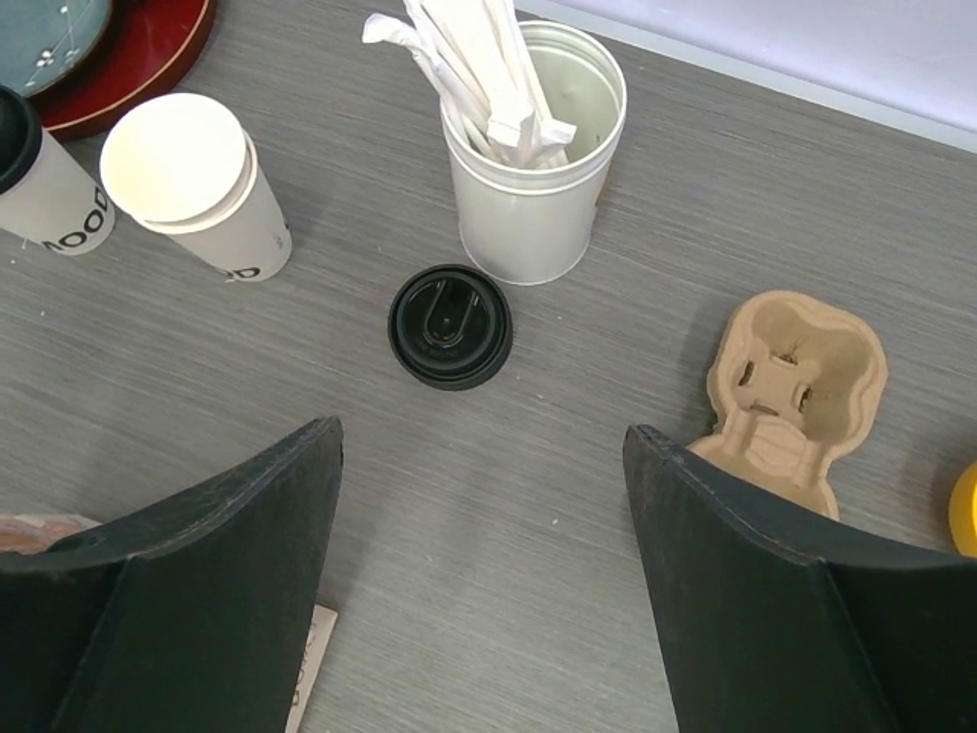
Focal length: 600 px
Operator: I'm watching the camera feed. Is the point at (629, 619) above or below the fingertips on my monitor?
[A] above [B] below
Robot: B
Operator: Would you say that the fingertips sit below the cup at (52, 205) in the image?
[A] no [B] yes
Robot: B
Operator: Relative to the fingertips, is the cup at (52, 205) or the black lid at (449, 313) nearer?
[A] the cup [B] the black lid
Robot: B
